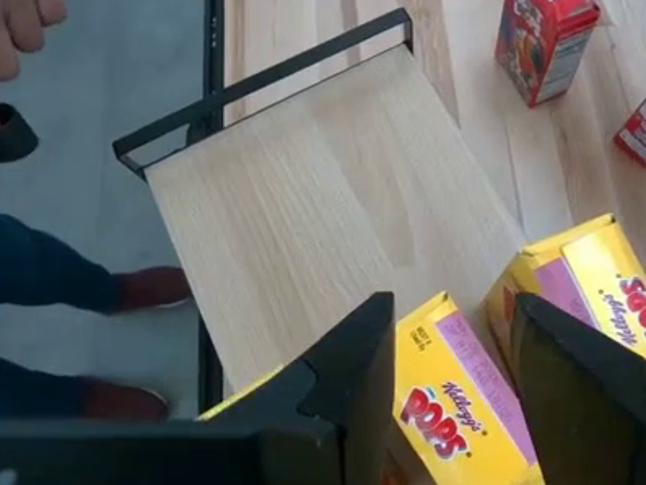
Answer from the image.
The depth of the yellow box at pixel column 448, row 410 is 17 cm.
From the viewpoint of this photo, the spot at pixel column 340, row 117 is 35 cm away.
From the lens, the spot at pixel column 407, row 2 is about 54 cm away.
Measured from the camera, the spot at pixel column 256, row 186 is 35 cm away.
The distance from the camera to the spot at pixel column 30, row 183 minus the distance to the spot at pixel column 399, row 41 comes out to 127 cm.
Of the spot at pixel column 388, row 38 and the spot at pixel column 357, row 441, the one nearer the lens is the spot at pixel column 357, row 441.
